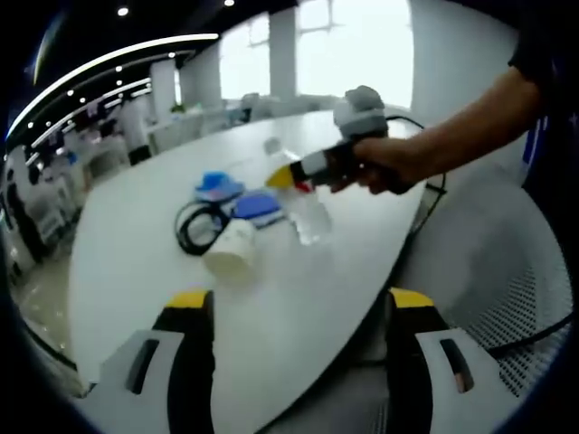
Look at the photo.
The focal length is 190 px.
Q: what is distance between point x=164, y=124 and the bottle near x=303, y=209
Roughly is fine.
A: 3.31 m
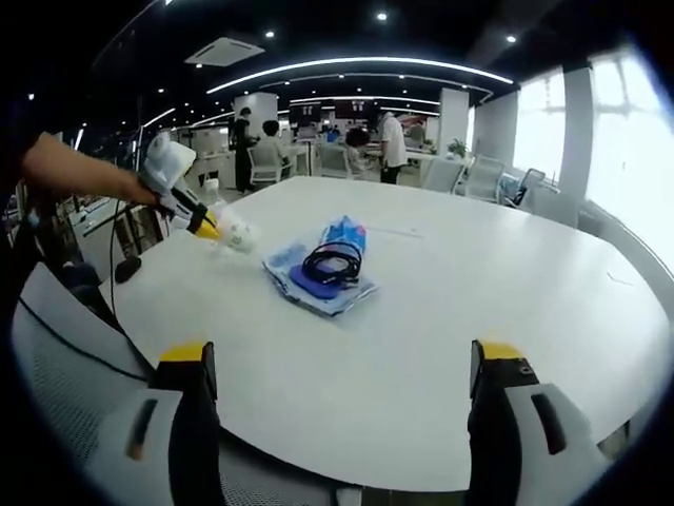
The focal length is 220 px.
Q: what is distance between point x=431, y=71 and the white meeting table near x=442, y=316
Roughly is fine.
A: 5.48 m
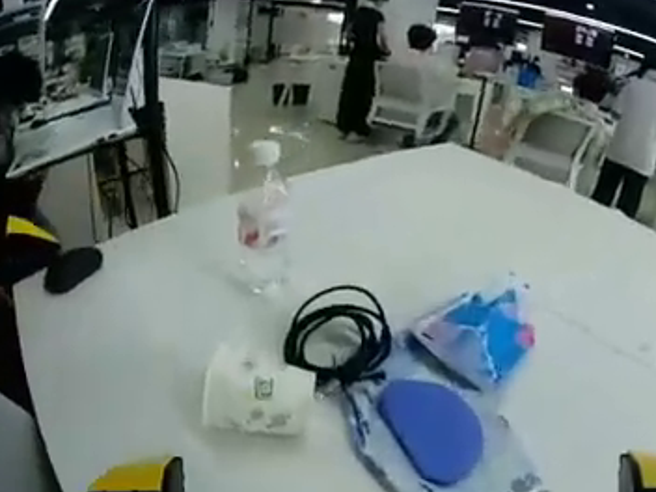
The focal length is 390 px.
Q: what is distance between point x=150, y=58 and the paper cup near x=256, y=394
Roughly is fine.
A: 0.76 m
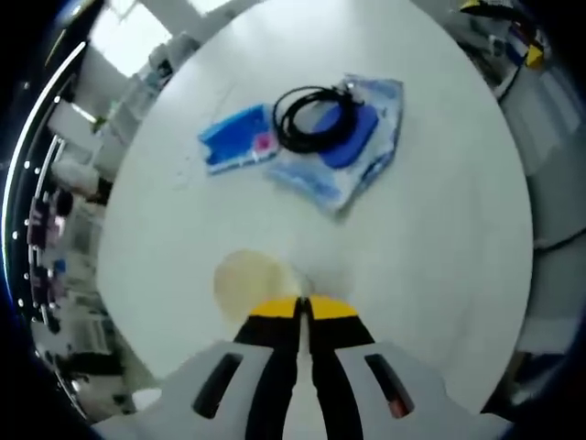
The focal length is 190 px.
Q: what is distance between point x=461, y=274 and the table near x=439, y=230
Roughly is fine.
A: 0.06 m
